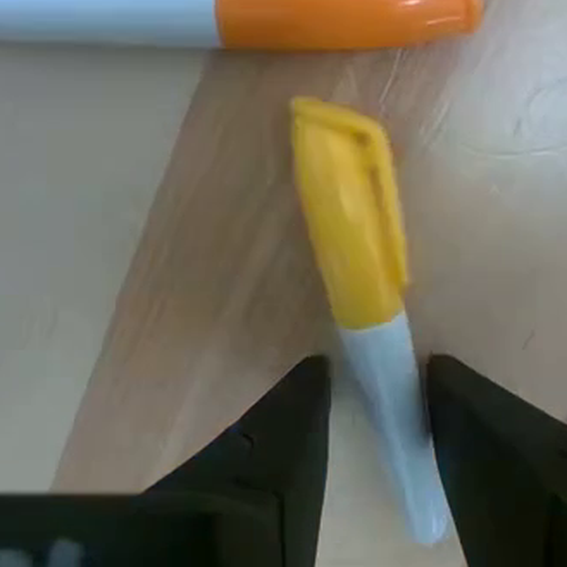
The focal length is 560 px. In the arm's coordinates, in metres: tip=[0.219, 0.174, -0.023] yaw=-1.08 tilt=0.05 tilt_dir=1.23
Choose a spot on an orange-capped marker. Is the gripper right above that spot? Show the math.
Orange-capped marker: at (185, 4)
Spot straight below the gripper: (377, 372)
Gap right in the picture ≈ -0.029 m
Gap up in the picture ≈ 0.063 m
Picture right, in the arm's axes = (cos(yaw), sin(yaw)) = (cos(-1.08), sin(-1.08)) = (0.471, -0.882)
Picture up, in the arm's axes = (-sin(yaw), cos(yaw)) = (0.882, 0.471)
Move = gap right × picture right + gap up × picture up = -0.029 × (0.471, -0.882) + 0.063 × (0.882, 0.471) = (0.042, 0.055) m
New position = tip + move = (0.219, 0.174) + (0.042, 0.055) = (0.261, 0.229) m
Length of the move = √(0.042² + 0.055²) = 0.069 m
Lined up (within 0.02 m)? 0.069 ≥ 0.02, so no
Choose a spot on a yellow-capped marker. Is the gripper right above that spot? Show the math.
Yellow-capped marker: at (357, 223)
Spot straight below the gripper: (377, 372)
Gap right in the picture ≈ -0.005 m
Gap up in the picture ≈ 0.033 m
Picture right, in the arm's axes = (cos(yaw), sin(yaw)) = (cos(-1.08), sin(-1.08)) = (0.471, -0.882)
Picture up, in the arm's axes = (-sin(yaw), cos(yaw)) = (0.882, 0.471)
Move = gap right × picture right + gap up × picture up = -0.005 × (0.471, -0.882) + 0.033 × (0.882, 0.471) = (0.027, 0.020) m
New position = tip + move = (0.219, 0.174) + (0.027, 0.020) = (0.246, 0.194) m
Length of the move = √(0.027² + 0.020²) = 0.034 m
Lined up (within 0.02 m)? 0.034 ≥ 0.02, so no
